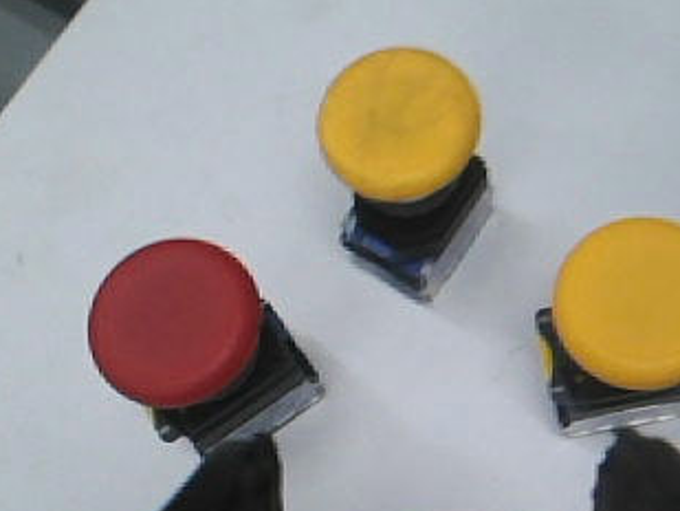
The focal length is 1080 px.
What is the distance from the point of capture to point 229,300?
0.792 feet

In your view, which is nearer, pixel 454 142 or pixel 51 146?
pixel 454 142

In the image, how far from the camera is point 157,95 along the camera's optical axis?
34.7 centimetres

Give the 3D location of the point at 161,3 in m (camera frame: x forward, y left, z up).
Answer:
(0.358, 0.057, 0.082)

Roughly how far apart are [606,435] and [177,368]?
12.4cm

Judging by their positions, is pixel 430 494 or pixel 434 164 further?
pixel 430 494

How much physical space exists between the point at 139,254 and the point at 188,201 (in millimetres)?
87

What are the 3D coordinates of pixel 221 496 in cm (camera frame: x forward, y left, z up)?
(10.9, 1.2, -2.4)

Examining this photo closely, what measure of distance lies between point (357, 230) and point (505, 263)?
4.8 cm

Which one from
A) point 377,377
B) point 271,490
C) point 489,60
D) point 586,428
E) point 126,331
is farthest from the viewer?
point 489,60

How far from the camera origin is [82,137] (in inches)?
13.62

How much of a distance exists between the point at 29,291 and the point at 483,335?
0.135m

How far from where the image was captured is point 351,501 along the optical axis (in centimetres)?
29.7

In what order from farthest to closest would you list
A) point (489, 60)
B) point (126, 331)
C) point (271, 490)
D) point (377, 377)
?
point (489, 60) → point (377, 377) → point (126, 331) → point (271, 490)

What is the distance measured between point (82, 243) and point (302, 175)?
2.72 inches

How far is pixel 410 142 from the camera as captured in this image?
24.6cm

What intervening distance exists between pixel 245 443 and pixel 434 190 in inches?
5.30

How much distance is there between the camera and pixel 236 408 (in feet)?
0.902

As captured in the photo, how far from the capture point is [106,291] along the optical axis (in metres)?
0.246

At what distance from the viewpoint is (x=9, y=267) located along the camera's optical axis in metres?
0.334

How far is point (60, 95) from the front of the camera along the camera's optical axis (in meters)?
0.352

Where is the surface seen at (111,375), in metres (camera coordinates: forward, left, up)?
(0.239, 0.049, -0.026)
